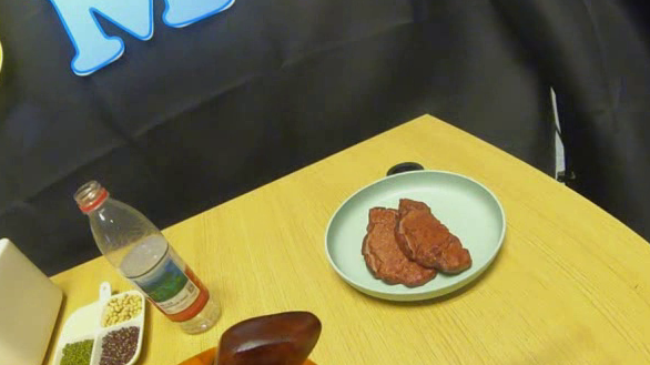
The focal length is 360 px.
Which one's further back, point column 275, row 134 or point column 170, row 13? It's point column 275, row 134.
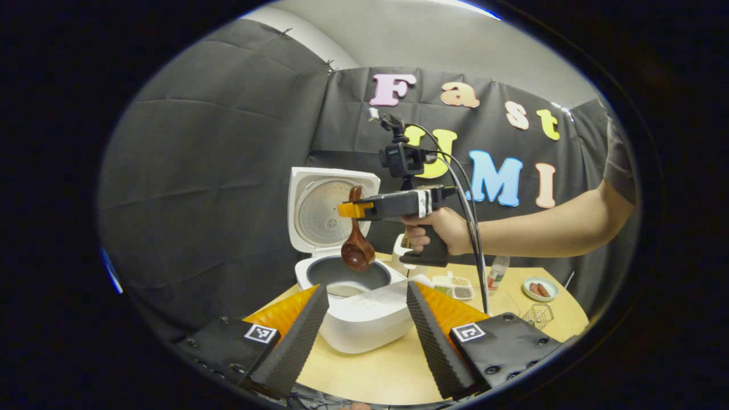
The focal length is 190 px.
Which one's further back, point column 269, row 179 or point column 216, row 245? It's point column 269, row 179.
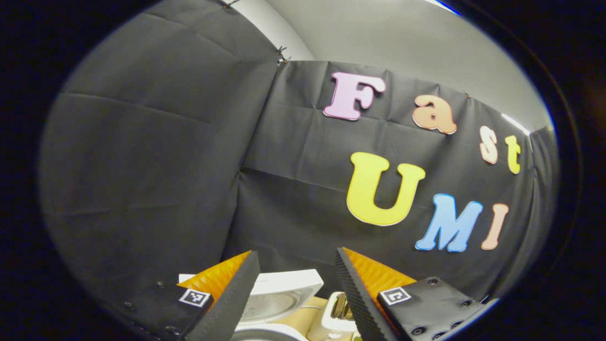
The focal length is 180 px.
Which one's further back, point column 336, row 205 or point column 178, row 124? It's point column 336, row 205.
